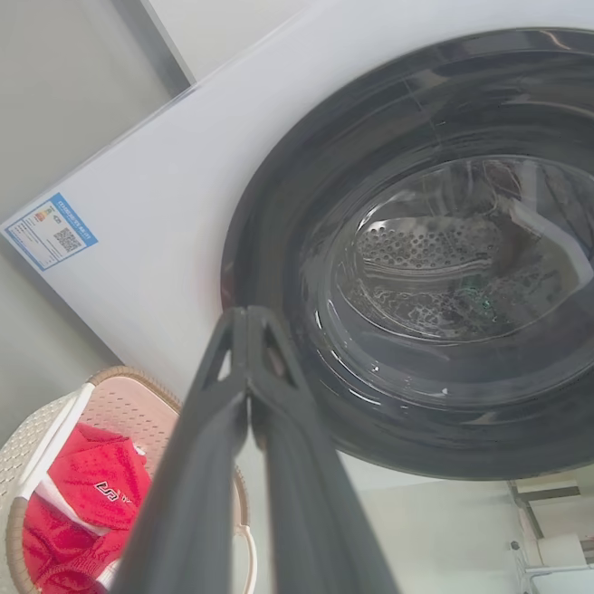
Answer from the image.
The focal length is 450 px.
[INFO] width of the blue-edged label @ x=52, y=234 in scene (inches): 2.6
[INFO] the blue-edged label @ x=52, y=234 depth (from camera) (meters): 0.536
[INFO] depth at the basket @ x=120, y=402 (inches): 21.2
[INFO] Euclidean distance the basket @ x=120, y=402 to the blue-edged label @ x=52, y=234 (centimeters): 21.9
